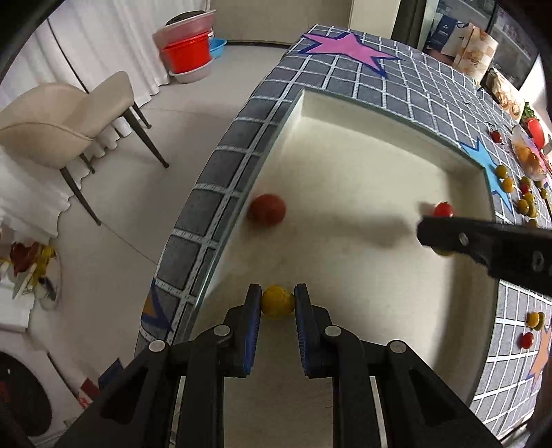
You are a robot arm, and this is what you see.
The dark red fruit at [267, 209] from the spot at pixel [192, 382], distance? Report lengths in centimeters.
It's about 10.6 cm.
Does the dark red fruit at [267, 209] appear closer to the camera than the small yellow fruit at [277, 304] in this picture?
no
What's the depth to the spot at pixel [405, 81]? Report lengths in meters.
Roughly 0.230 m.
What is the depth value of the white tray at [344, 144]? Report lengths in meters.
Estimated at 0.175 m.
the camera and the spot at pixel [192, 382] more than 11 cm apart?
no
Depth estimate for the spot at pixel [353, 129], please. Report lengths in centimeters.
The depth is 18.1 cm.
